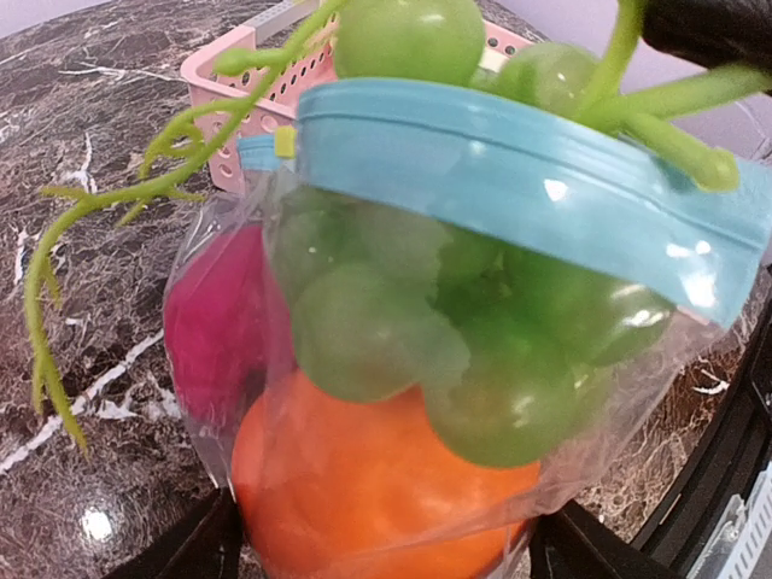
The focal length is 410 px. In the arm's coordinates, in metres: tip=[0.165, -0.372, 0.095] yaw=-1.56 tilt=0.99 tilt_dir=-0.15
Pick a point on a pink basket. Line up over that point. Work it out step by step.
Pink basket: at (274, 111)
Spot straight below the gripper: (385, 510)
Offset right in the image ≈ -0.045 m
Offset up in the image ≈ 0.146 m
Image right, in the arm's axes = (cos(yaw), sin(yaw)) = (cos(-1.56), sin(-1.56)) = (0.011, -1.000)
Image up, in the arm's axes = (-sin(yaw), cos(yaw)) = (1.000, 0.011)
Move = offset right · image right + offset up · image up = -0.045 · (0.011, -1.000) + 0.146 · (1.000, 0.011) = (0.146, 0.047) m
New position = tip + move = (0.165, -0.372) + (0.146, 0.047) = (0.311, -0.325) m
Length of the move = √(0.146² + 0.047²) = 0.153 m
Lined up already (within 0.02 m)? 0.153 ≥ 0.02, so no
